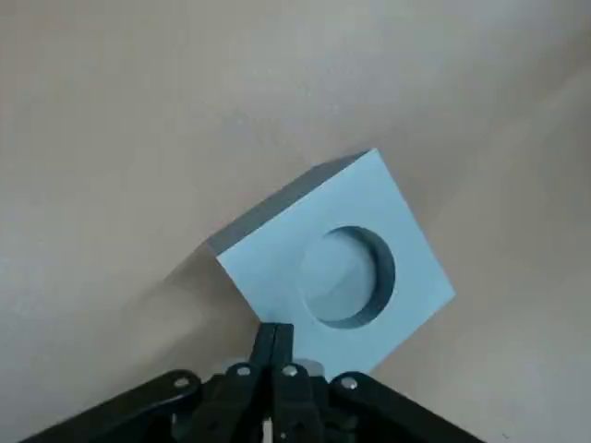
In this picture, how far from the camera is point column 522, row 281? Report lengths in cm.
About 30.6 cm from the camera.
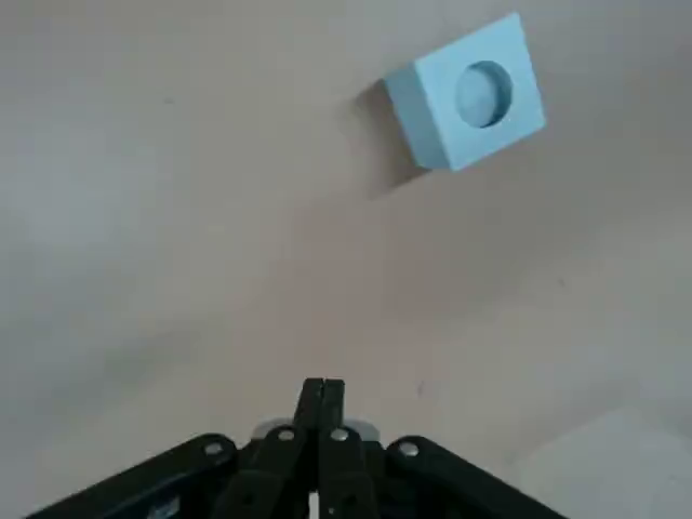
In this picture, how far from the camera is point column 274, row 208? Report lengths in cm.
About 40.0 cm from the camera.
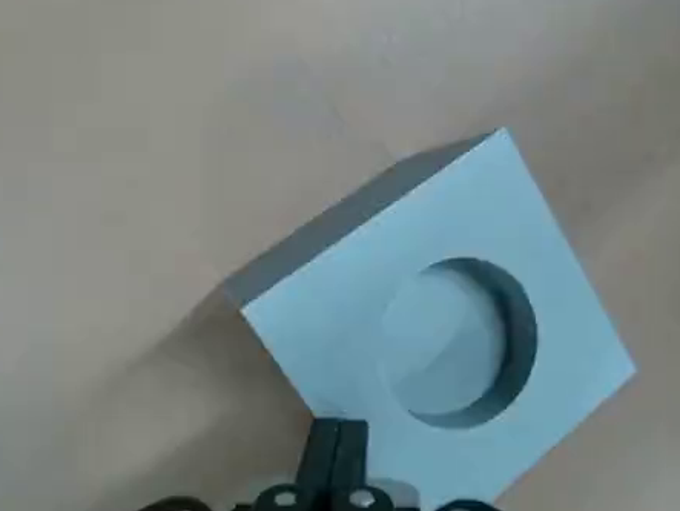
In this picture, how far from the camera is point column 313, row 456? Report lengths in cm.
About 13.0 cm from the camera.
